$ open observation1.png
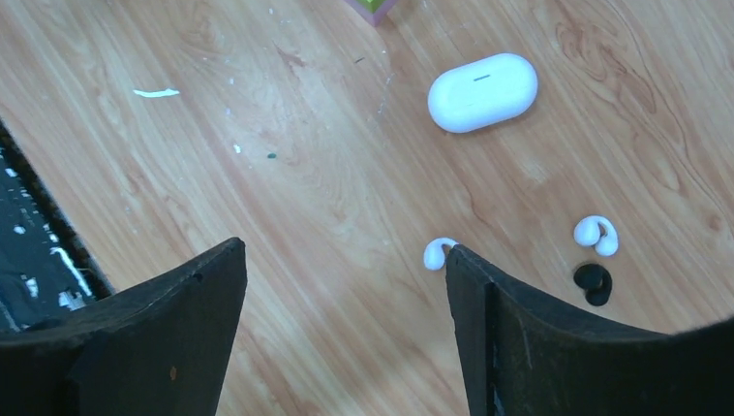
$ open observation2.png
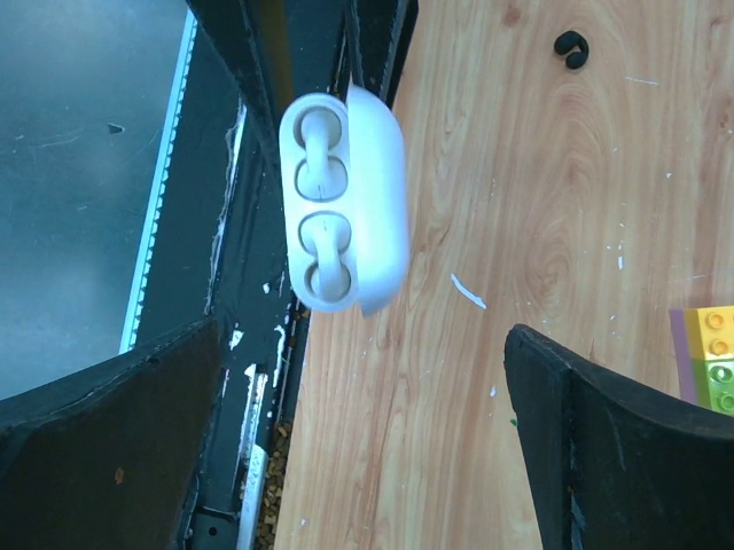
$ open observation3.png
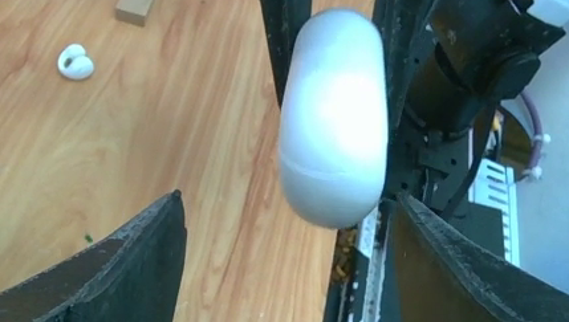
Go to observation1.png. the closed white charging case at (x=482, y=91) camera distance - 0.248m
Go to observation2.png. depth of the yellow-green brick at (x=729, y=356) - 0.282m
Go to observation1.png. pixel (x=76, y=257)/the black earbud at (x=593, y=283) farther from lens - pixel (x=76, y=257)
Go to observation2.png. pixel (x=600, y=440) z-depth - 0.082m
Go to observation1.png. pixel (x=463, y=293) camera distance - 0.123m
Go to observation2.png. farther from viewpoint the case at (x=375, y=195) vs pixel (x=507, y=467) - pixel (x=507, y=467)
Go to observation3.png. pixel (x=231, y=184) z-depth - 0.401m
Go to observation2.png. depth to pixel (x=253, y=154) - 0.381m
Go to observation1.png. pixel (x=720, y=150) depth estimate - 0.261m
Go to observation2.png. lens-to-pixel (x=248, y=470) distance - 0.362m
